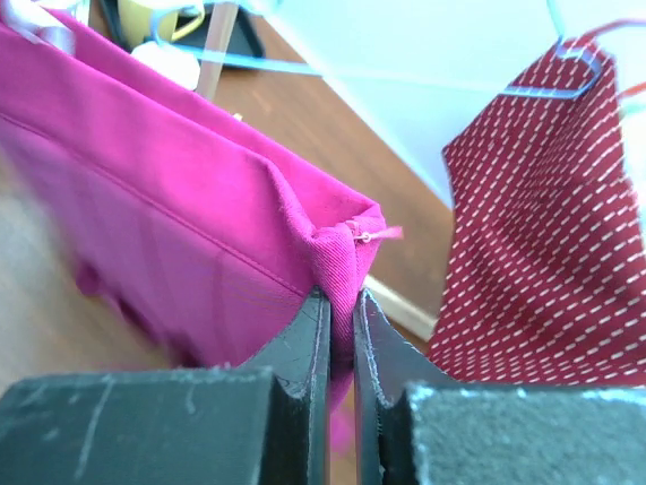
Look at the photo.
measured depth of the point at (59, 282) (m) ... 0.511
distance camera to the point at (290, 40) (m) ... 0.852
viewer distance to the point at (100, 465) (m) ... 0.031
